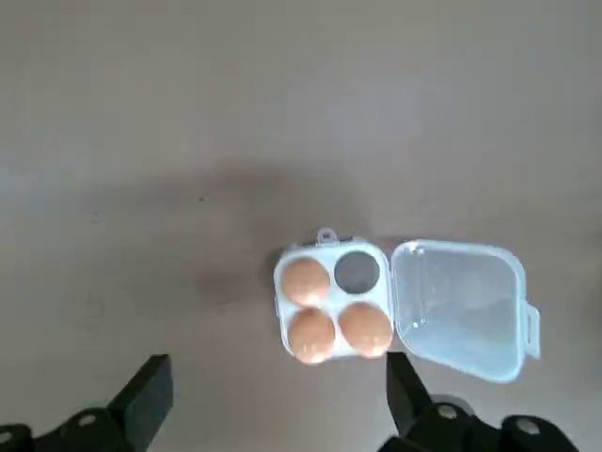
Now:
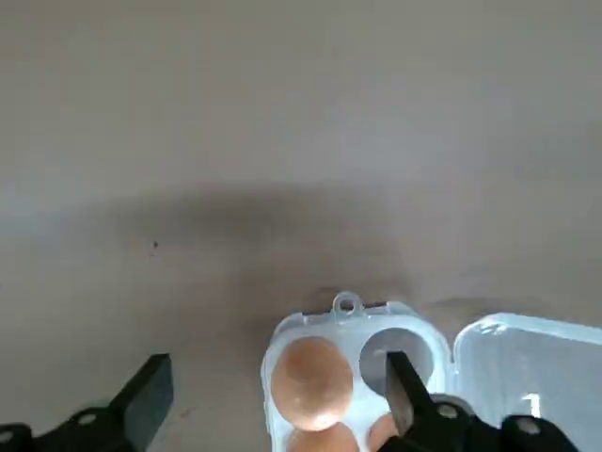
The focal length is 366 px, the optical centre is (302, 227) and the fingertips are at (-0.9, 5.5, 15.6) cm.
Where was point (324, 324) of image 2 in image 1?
[312, 247]
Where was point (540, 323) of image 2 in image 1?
[448, 244]
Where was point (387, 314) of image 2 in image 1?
[352, 242]
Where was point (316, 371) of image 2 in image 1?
[307, 275]
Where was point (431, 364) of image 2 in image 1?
[378, 273]
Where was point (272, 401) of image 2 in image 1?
[280, 296]
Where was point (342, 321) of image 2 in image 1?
[323, 246]
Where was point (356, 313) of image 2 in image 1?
[332, 241]
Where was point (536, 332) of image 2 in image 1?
[445, 250]
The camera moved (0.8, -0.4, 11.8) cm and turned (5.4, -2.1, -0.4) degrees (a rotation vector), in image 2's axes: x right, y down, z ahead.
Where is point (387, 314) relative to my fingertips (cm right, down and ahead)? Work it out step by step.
Match in image 1: (352, 242)
Lens distortion: small
Without the rotation = (352, 242) rotated by (-5.4, 2.1, 0.4) degrees = (366, 277)
Parallax in y = 277 - 314 = -37 px
Pixels from centre = 277 - 227 = 50 px
Depth = (focal length × move down - pixels from centre × move ahead) / parallax = (366 × (-0.4) - 50 × 11.8) / (-37) = (-146.4 - 590) / (-37) = -736.4 / (-37) = 19.9 cm
Right of the camera = (x - centre x) × depth / focal length = (387 - 302) × 19.9 / 366 = 4.6 cm
Down from the camera = (y - centre y) × depth / focal length = (314 - 227) × 19.9 / 366 = 4.7 cm
Offset = (right, down, depth) - fingertips = (4.6, 4.7, 19.9) - (-0.9, 5.5, 15.6) = (5.5, -0.8, 4.3) cm
Between the fingers? no
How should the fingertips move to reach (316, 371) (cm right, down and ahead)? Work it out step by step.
Match in image 1: (307, 275)
Lens distortion: small
Without the rotation = (307, 275) rotated by (-5.4, 2.1, 0.4) degrees = (320, 311)
Parallax in y = 311 - 371 = -60 px
Pixels from centre = 311 - 227 = 84 px
Depth = (focal length × move down - pixels from centre × move ahead) / parallax = (366 × (-0.4) - 84 × 11.8) / (-60) = (-146.4 - 991.2) / (-60) = -1137.6 / (-60) = 19.0 cm
Right of the camera = (x - centre x) × depth / focal length = (316 - 302) × 19.0 / 366 = 0.7 cm
Down from the camera = (y - centre y) × depth / focal length = (371 - 227) × 19.0 / 366 = 7.5 cm
Offset = (right, down, depth) - fingertips = (0.7, 7.5, 19.0) - (-0.9, 5.5, 15.6) = (1.6, 2.0, 3.4) cm
Between the fingers? no
